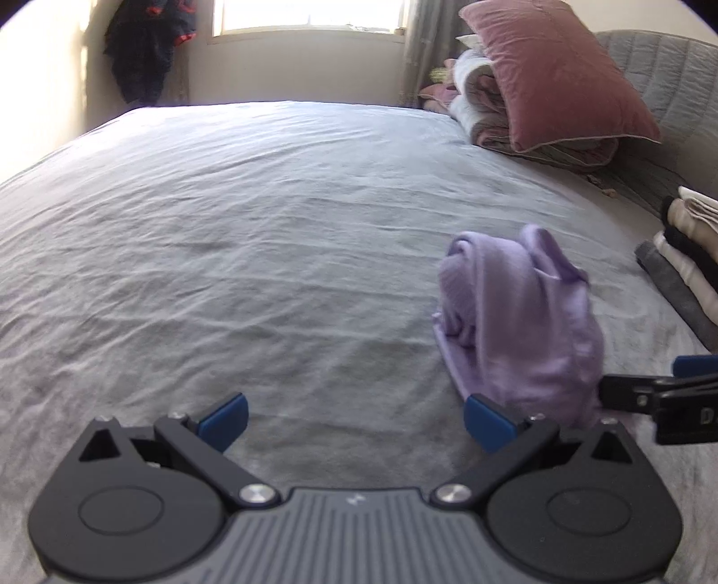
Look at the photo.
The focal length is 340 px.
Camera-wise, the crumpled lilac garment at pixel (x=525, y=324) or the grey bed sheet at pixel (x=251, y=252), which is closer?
The crumpled lilac garment.
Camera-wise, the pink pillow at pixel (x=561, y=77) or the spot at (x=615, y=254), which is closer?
The spot at (x=615, y=254).
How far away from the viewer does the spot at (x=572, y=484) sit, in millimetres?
55 millimetres.
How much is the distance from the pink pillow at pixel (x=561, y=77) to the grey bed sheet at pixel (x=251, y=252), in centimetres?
81 centimetres.
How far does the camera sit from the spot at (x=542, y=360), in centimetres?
16 centimetres.
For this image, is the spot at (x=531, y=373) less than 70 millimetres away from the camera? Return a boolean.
False
